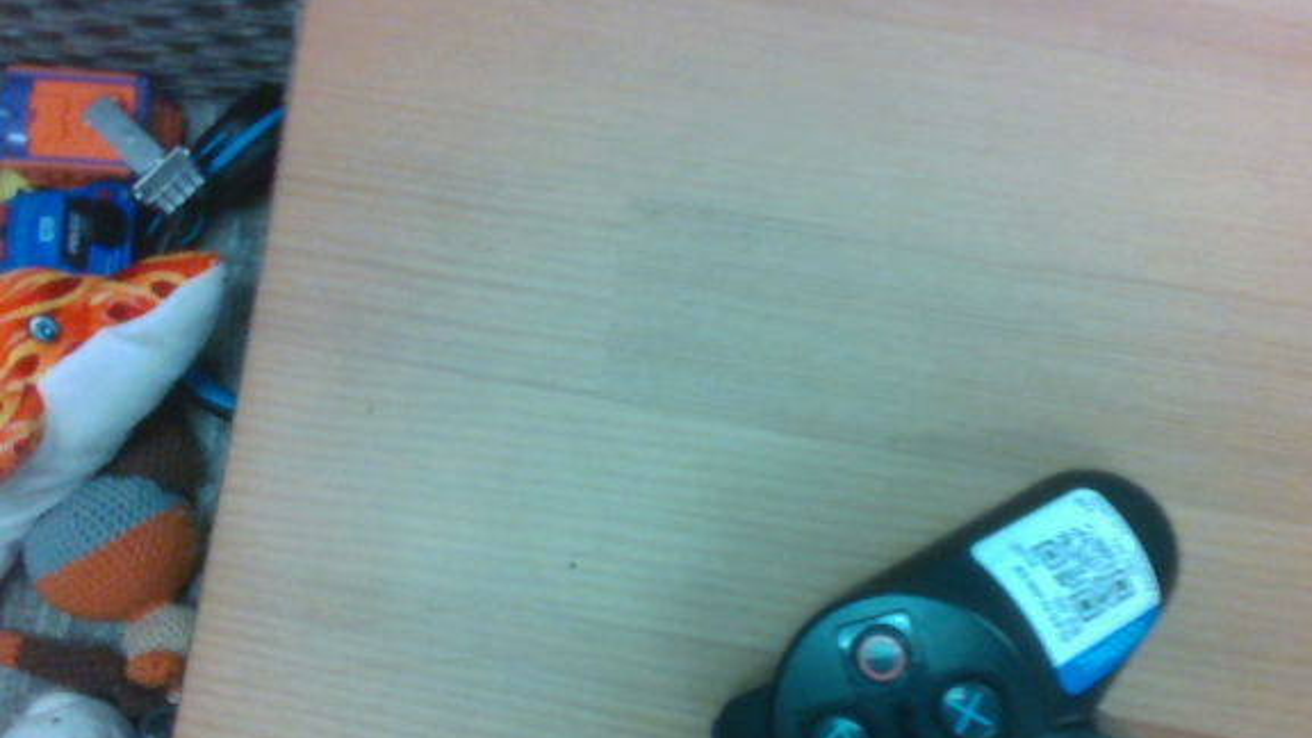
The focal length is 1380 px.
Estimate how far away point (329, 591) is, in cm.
29.2
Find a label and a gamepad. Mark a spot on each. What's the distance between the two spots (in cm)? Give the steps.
Label: at (1071, 561), depth ≈ 26.2 cm
Gamepad: at (928, 727), depth ≈ 25.0 cm
Offset in the image plane ≈ 4.1 cm
Depth offset = 26.2 - 25.0 = 1.2 cm
Straight-line distance = sqrt(offset in the image plane^2 + depth offset^2) = sqrt(4.1^2 + 1.2^2) = 4.3 cm
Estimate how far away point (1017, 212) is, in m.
0.296
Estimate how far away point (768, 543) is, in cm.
29.1
